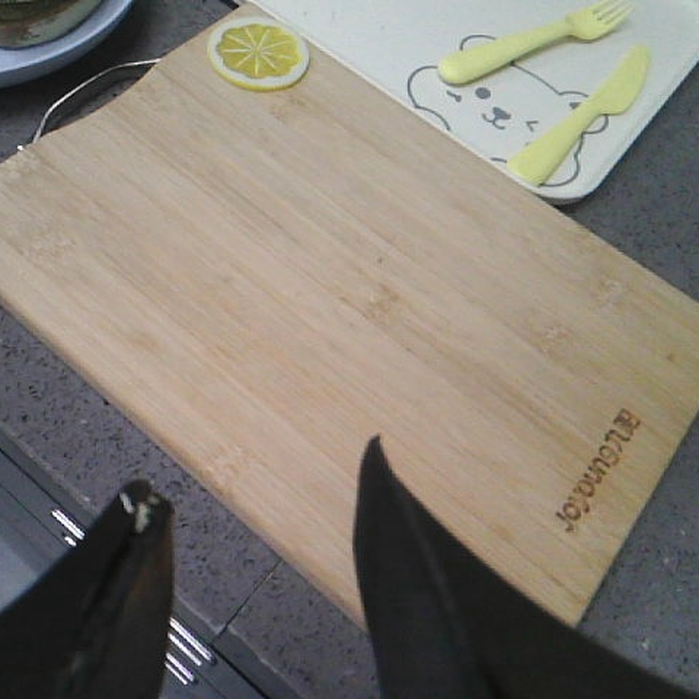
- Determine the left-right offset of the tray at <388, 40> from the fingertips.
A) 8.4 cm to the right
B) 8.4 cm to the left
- A) 8.4 cm to the right
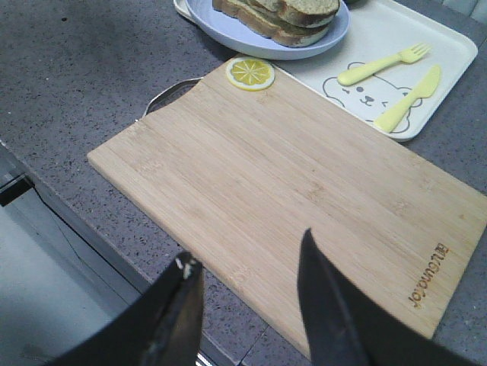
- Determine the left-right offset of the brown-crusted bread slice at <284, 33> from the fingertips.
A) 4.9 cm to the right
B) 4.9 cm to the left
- A) 4.9 cm to the right
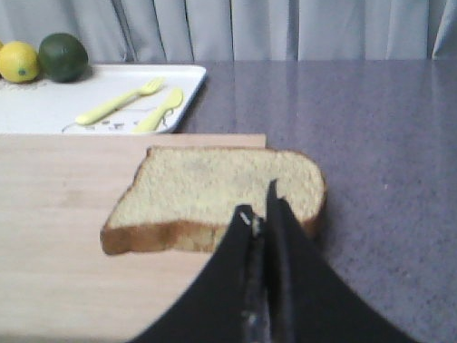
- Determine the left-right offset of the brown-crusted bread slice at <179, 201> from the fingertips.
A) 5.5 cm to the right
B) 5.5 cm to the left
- B) 5.5 cm to the left
